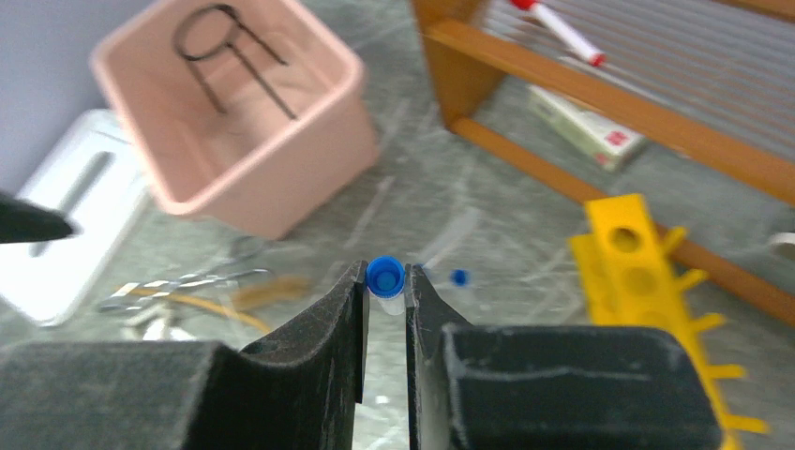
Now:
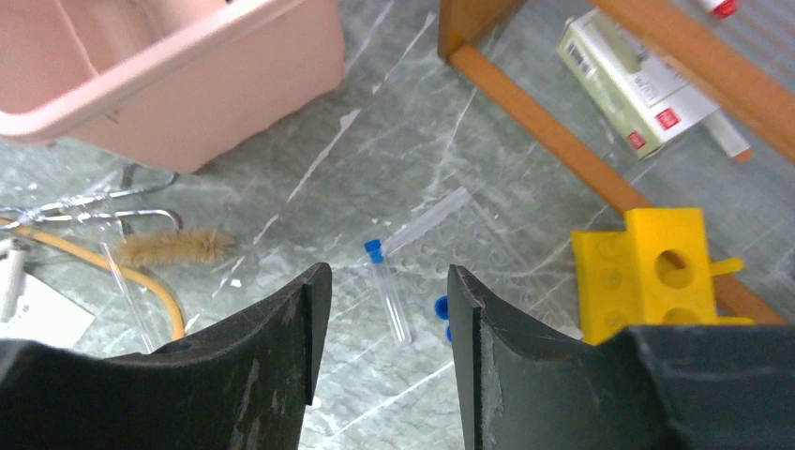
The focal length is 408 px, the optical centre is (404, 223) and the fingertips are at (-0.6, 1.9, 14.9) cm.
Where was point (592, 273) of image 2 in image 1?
[587, 266]
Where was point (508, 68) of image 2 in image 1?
[498, 128]
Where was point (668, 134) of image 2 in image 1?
[619, 148]
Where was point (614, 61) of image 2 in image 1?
[568, 106]
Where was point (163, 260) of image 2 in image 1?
[263, 303]
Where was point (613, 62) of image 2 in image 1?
[567, 107]
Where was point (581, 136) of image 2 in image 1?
[562, 165]
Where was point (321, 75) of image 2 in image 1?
[360, 156]
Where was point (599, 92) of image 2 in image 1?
[563, 130]
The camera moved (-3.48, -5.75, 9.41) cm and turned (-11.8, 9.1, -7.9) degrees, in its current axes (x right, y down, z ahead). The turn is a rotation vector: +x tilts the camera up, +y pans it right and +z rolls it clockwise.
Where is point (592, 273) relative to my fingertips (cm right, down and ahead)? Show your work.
In image 1: (587, 266)
Lens distortion: small
Corrected for the turn = (587, 266) rotated by (11.8, -9.1, 7.9) degrees = (512, 201)
Disparity in x = 512 - 592 = -80 px
Pixels from centre = 512 - 404 = 108 px
Depth = (focal length × move right - pixels from centre × move ahead) / disparity = (408 × (-3.48) - 108 × 9.41) / (-80) = (-1419.84 - 1016.28) / (-80) = -2436.12 / (-80) = 30.5 cm
Right of the camera = (x - centre x) × depth / focal length = (592 - 404) × 30.5 / 408 = 14.1 cm
Down from the camera = (y - centre y) × depth / focal length = (273 - 223) × 30.5 / 408 = 3.7 cm
From the fingertips = (right, down, depth) - fingertips = (14.1, 3.7, 30.5) - (-0.6, 1.9, 14.9) = (14.7, 1.8, 15.6) cm
Would closing now pinch that exact spot? no
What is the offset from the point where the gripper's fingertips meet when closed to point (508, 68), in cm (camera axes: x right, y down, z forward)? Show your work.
In image 1: (498, 128)
Lens distortion: small
Corrected for the turn = (498, 128) rotated by (11.8, -9.1, 7.9) degrees = (454, 48)
Disparity in x = 454 - 508 = -54 px
Pixels from centre = 454 - 404 = 50 px
Depth = (focal length × move right - pixels from centre × move ahead) / disparity = (408 × (-3.48) - 50 × 9.41) / (-54) = (-1419.84 - 470.5) / (-54) = -1890.34 / (-54) = 35.0 cm
Right of the camera = (x - centre x) × depth / focal length = (508 - 404) × 35.0 / 408 = 8.9 cm
Down from the camera = (y - centre y) × depth / focal length = (68 - 223) × 35.0 / 408 = -13.3 cm
From the fingertips = (right, down, depth) - fingertips = (8.9, -13.3, 35.0) - (-0.6, 1.9, 14.9) = (9.5, -15.2, 20.1) cm
Would closing now pinch that exact spot? no
